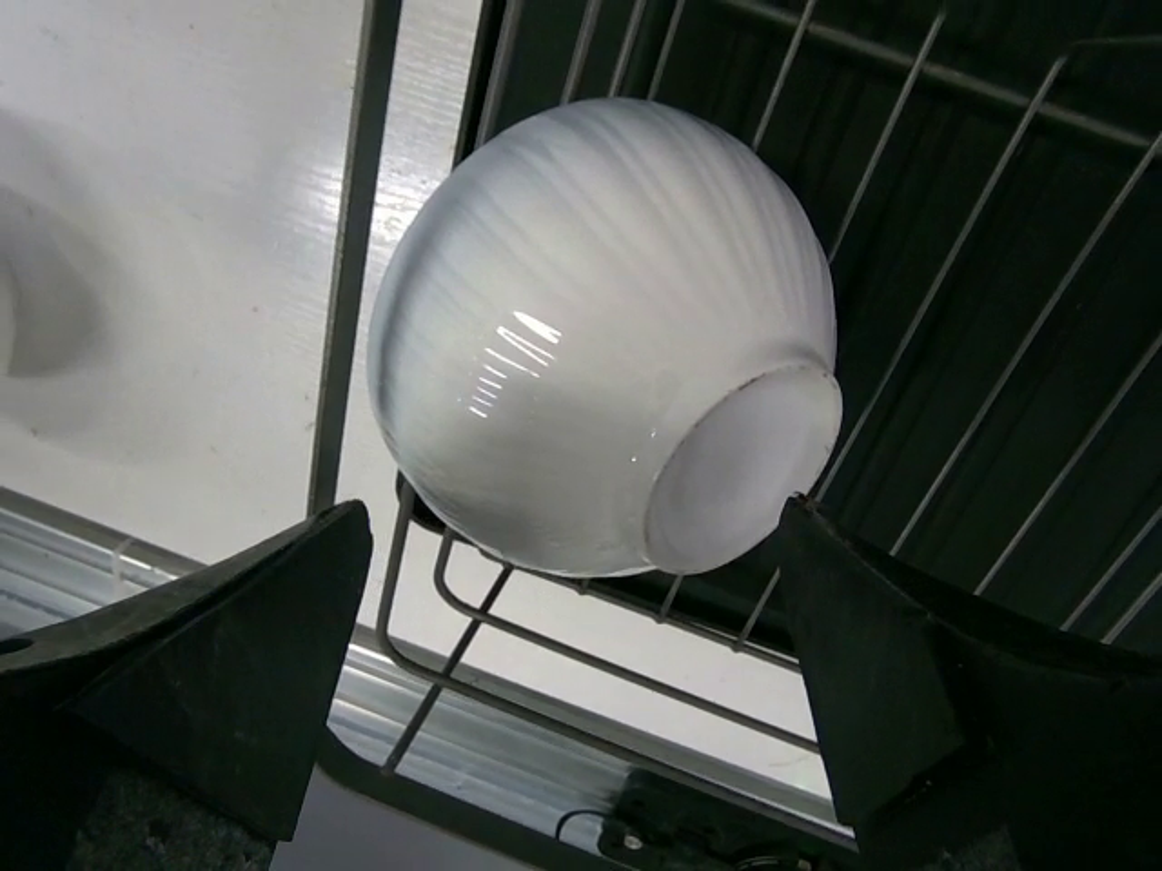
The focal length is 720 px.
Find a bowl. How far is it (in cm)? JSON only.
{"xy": [581, 343], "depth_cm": 12.9}
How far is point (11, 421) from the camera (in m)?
0.362
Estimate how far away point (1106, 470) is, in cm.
23.6
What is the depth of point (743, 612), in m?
0.277
